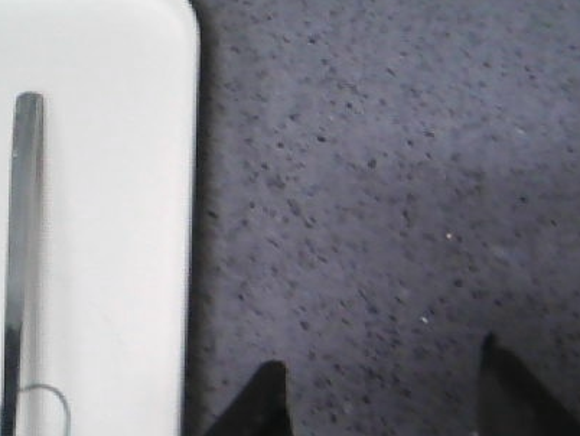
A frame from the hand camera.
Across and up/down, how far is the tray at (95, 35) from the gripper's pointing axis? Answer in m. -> left: 0.111, up: 0.038
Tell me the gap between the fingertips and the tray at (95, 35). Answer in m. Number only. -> 0.219
